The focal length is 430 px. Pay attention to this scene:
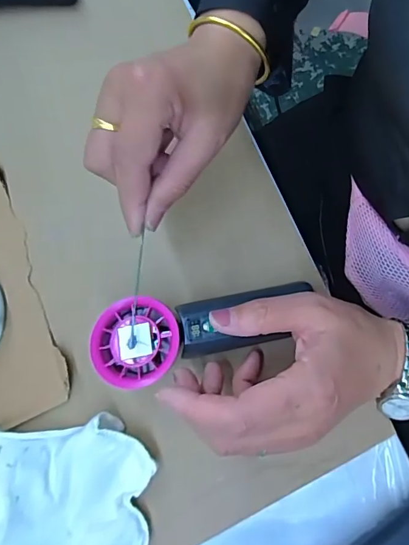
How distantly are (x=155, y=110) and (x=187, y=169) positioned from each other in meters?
0.043

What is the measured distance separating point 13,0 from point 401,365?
45.9 cm

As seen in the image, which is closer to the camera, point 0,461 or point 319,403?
point 319,403

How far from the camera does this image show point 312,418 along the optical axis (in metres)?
0.260

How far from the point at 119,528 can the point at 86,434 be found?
62 mm

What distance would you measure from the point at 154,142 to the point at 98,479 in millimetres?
229

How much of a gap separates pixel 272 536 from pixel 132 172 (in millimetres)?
269

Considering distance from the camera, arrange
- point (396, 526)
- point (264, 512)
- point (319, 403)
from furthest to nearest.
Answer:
point (264, 512)
point (396, 526)
point (319, 403)

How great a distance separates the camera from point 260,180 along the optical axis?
391 mm

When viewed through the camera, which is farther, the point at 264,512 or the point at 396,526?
the point at 264,512

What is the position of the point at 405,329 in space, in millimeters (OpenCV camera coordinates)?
(144, 35, 303)

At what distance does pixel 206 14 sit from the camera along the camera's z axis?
258 millimetres

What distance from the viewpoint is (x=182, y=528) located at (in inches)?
13.70

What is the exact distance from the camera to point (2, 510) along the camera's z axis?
338 mm

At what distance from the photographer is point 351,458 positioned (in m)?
0.338

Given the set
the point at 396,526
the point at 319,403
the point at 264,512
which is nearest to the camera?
the point at 319,403

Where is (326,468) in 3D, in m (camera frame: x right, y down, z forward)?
(0.092, 0.132, 0.339)

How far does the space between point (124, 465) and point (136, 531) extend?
0.042m

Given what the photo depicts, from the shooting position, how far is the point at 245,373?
328 mm

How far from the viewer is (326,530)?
1.120ft

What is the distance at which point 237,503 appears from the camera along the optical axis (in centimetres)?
34.7

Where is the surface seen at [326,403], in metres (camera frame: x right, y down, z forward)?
(0.071, 0.067, 0.257)
